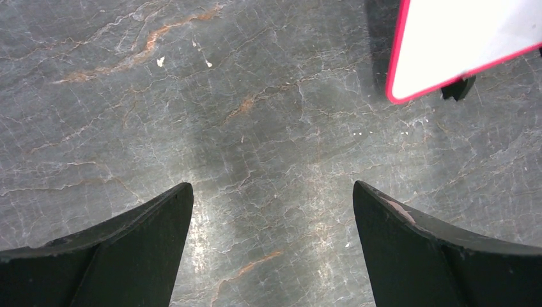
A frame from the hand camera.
- camera-to-point 425,24 distance: 0.251 m
- farther of point 458,62 and point 486,226: point 486,226
- point 387,174 camera range: 0.330 m
- closer one (point 3,103, point 431,153): point 3,103
